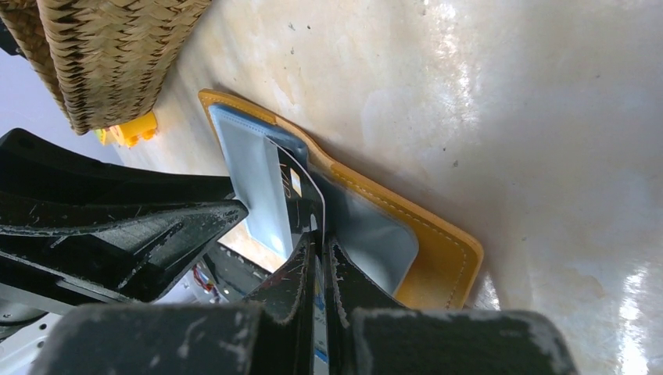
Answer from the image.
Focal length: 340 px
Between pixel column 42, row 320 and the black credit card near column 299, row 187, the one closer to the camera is the black credit card near column 299, row 187.
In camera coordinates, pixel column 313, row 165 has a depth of one hundred forty-two millimetres.
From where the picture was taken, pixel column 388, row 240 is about one hundred twenty-seven millimetres away.
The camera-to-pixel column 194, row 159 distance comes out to two hundred eighty-two millimetres.
